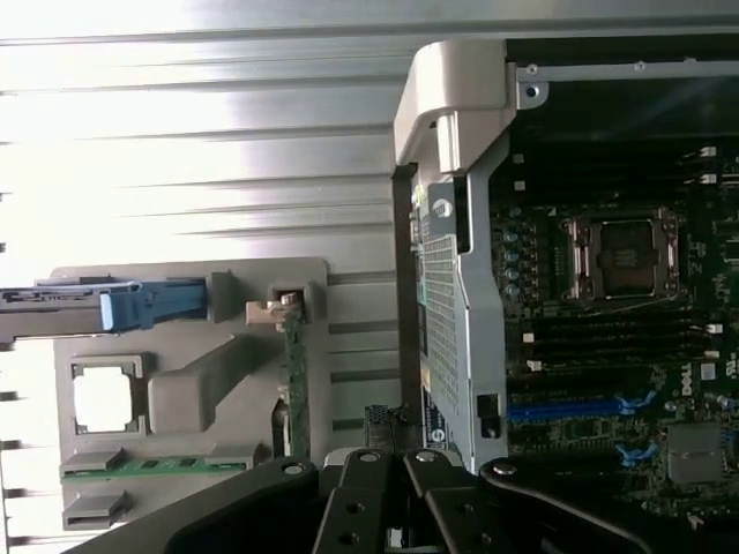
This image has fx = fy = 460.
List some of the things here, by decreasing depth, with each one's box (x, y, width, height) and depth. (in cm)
- black computer motherboard: [490, 140, 249, 381]; 35.4 cm
- open computer chassis: [395, 37, 344, 488]; 35.2 cm
- green expansion card: [62, 457, 184, 22]; 34.6 cm

